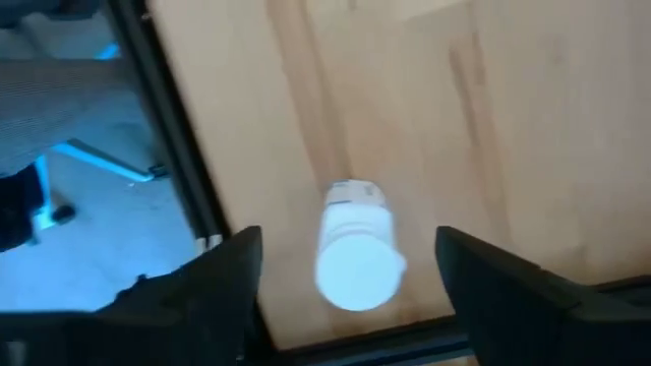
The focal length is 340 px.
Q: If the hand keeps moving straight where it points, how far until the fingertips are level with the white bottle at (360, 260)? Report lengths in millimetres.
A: 30
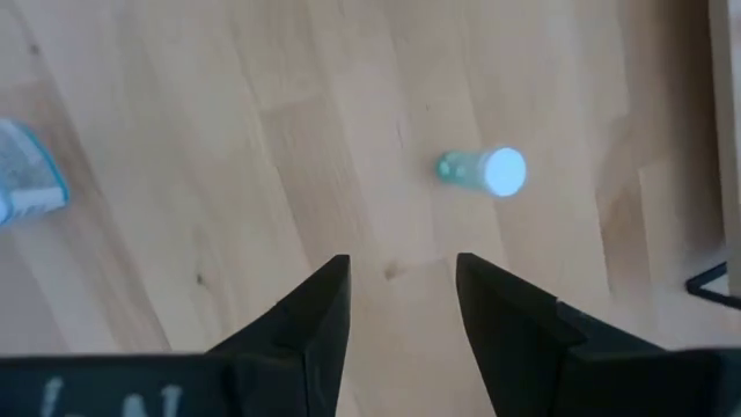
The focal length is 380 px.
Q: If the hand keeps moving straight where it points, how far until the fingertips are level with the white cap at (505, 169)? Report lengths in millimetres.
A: 102
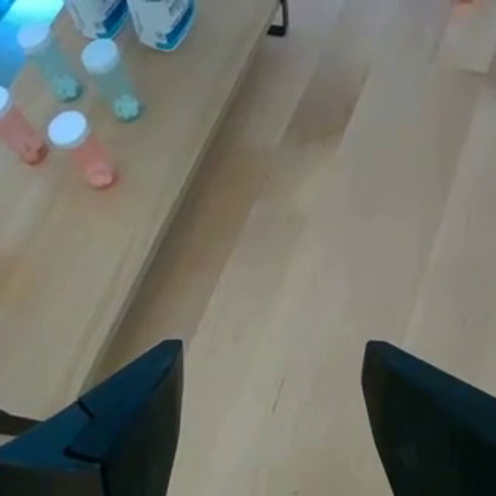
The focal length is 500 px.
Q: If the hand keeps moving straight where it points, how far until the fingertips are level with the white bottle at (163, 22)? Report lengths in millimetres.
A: 340
